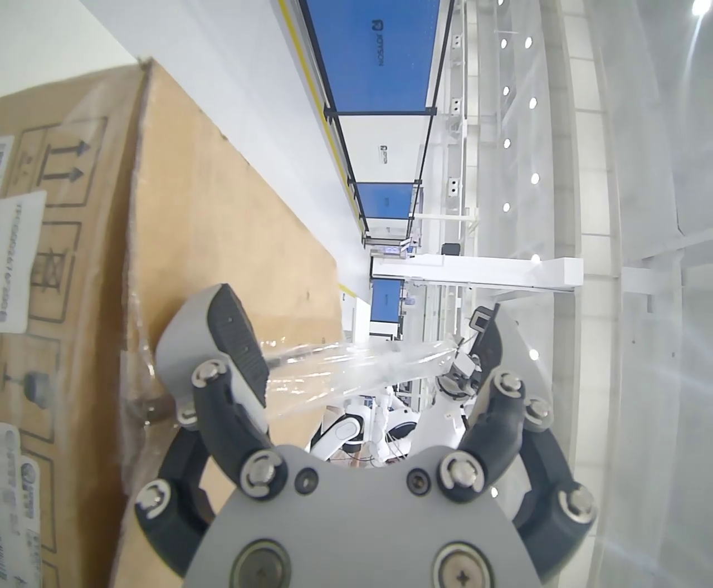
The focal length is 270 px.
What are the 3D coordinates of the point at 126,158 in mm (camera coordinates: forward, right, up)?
(79, -75, 43)

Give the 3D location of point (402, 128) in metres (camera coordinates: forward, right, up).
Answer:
(2.939, 0.438, 1.856)

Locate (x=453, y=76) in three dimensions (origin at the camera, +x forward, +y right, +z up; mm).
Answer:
(6891, 2410, 5892)

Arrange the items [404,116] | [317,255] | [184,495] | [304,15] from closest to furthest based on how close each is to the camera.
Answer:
[184,495], [317,255], [304,15], [404,116]

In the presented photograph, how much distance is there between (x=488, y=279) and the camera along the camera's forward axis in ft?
20.274

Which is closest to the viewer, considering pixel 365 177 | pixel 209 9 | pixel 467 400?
pixel 467 400

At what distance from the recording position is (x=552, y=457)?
0.230 feet

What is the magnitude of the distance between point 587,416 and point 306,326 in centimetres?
575.1

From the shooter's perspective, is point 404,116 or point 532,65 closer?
point 404,116

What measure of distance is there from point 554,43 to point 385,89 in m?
6.990

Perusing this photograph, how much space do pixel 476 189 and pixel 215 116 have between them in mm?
7772

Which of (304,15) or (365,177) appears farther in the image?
(365,177)

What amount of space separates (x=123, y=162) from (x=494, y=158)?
9080 mm

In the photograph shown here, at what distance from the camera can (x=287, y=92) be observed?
189.4 cm

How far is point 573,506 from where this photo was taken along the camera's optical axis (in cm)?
6.0

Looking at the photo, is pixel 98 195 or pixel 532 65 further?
pixel 532 65

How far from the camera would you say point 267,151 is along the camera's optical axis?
5.590ft

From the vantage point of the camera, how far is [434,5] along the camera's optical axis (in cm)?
168.1

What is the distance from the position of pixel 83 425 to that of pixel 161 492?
3.6cm

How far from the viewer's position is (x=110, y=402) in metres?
0.081

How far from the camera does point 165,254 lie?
90 millimetres

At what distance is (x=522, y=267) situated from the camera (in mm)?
5919

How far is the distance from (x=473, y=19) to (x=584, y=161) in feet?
17.257
